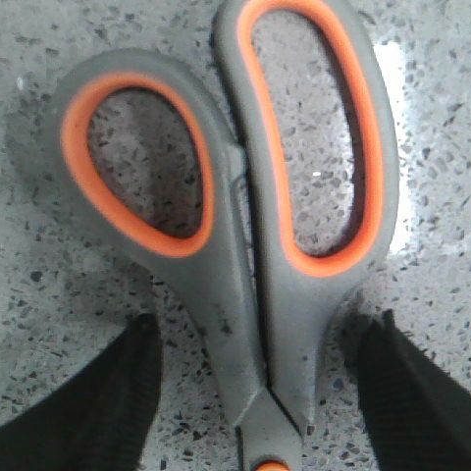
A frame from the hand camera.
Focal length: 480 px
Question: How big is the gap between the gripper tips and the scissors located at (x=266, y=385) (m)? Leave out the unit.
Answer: 0.008

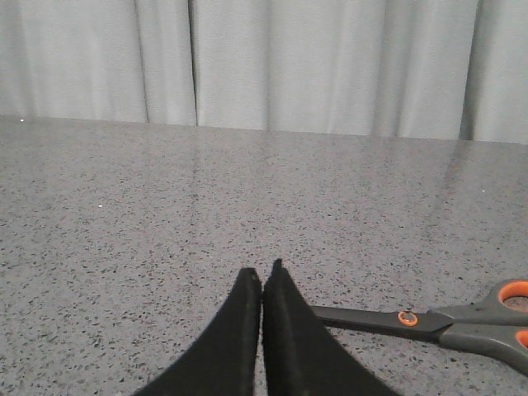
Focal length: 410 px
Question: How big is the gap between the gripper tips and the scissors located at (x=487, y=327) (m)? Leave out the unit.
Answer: 0.172

